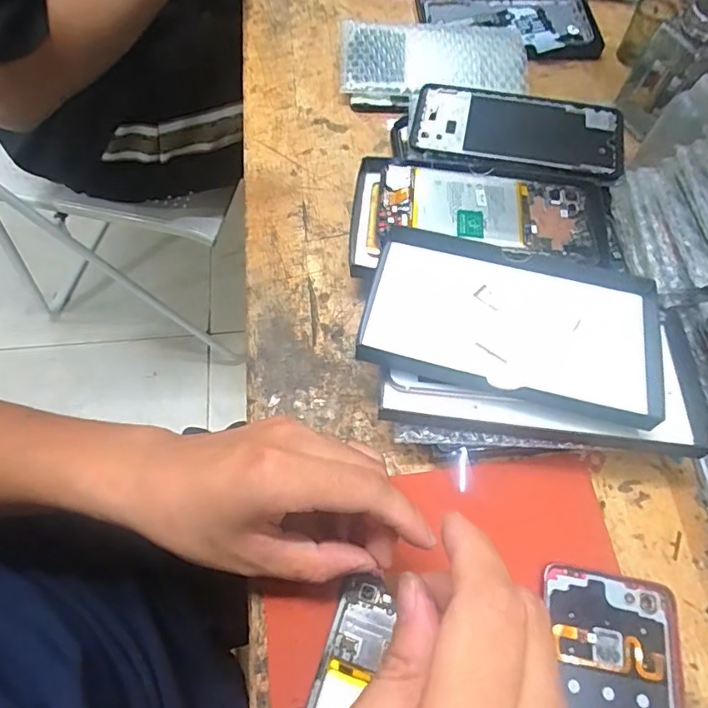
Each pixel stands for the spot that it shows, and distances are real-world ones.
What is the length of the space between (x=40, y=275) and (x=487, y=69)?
102.4 cm

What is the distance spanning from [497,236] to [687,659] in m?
0.276

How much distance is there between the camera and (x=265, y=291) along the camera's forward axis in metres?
0.372

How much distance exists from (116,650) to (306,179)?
378 millimetres

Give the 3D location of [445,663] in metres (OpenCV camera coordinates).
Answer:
(0.025, 0.085, 0.141)

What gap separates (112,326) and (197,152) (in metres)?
0.615

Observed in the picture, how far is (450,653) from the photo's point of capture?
0.465 ft

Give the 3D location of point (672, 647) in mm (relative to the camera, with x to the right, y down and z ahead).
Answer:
(173, 159, 279)

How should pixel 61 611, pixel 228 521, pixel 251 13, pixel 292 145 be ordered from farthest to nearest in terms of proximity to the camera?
1. pixel 251 13
2. pixel 292 145
3. pixel 61 611
4. pixel 228 521

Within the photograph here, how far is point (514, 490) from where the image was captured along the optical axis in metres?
0.315

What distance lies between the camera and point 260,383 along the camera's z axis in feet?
1.125

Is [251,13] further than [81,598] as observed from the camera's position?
Yes

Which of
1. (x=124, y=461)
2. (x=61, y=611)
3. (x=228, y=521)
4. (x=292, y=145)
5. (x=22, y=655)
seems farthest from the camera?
(x=292, y=145)

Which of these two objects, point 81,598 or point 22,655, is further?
point 81,598

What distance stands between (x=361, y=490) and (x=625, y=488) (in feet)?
0.630

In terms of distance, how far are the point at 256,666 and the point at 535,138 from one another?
0.403 metres

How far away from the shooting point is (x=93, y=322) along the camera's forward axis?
1124mm

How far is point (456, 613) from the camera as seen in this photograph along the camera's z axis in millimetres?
148

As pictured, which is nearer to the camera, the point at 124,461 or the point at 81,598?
the point at 124,461

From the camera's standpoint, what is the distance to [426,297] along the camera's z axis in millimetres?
349

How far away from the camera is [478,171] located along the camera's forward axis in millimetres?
386

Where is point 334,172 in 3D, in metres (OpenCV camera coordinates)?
(-0.016, -0.148, 0.422)

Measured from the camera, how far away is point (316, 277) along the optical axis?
0.379 metres
